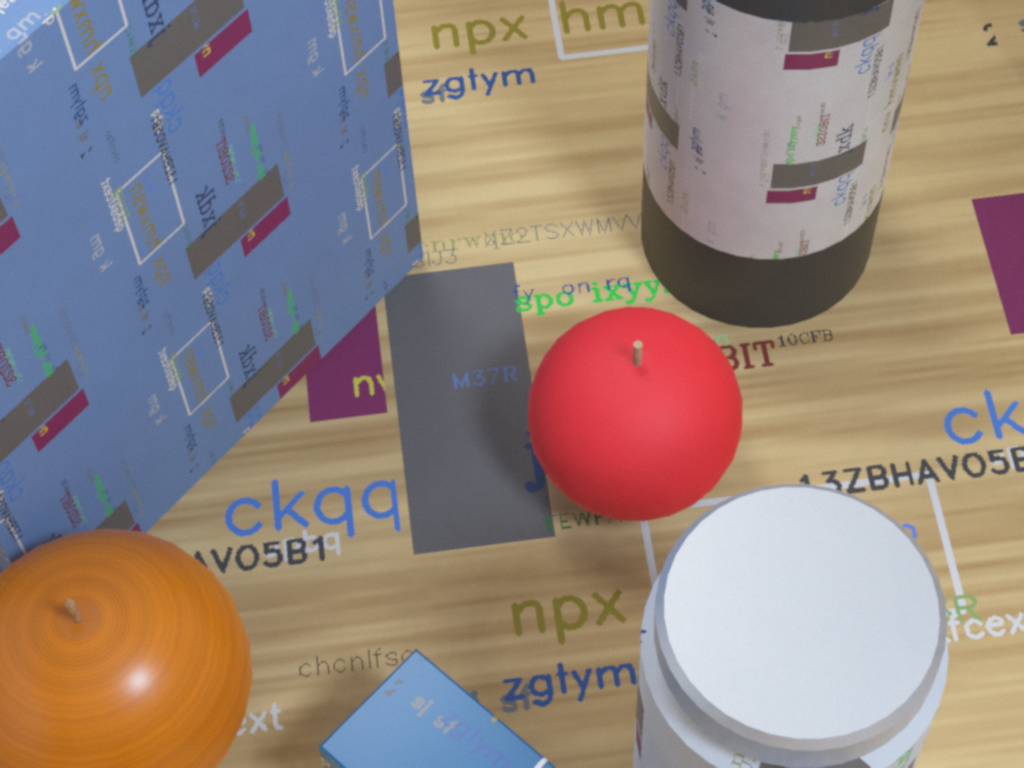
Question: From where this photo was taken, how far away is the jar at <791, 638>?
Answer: 0.473m

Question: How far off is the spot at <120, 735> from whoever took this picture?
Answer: 0.541m

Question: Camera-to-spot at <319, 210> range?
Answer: 0.612m

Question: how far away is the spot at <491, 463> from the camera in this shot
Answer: 0.649m

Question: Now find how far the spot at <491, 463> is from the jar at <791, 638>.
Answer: 0.192m

